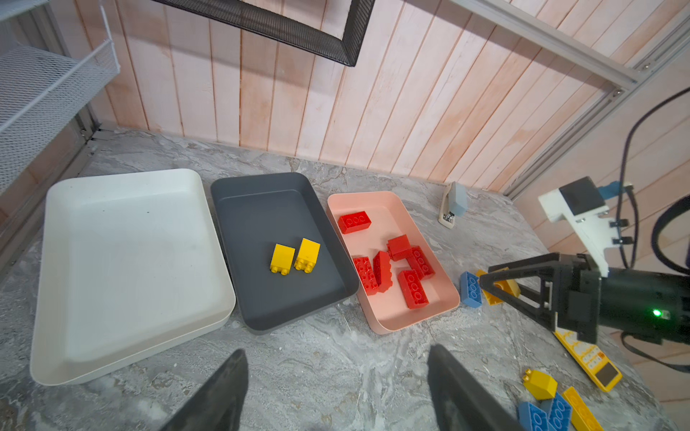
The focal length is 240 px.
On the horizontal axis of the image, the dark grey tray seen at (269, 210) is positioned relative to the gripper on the left.
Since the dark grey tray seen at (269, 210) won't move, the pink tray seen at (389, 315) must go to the left in the image to meet it.
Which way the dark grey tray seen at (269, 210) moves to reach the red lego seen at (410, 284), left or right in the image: right.
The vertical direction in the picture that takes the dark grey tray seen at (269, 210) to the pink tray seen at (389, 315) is down.
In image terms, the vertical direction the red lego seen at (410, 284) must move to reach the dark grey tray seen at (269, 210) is up.
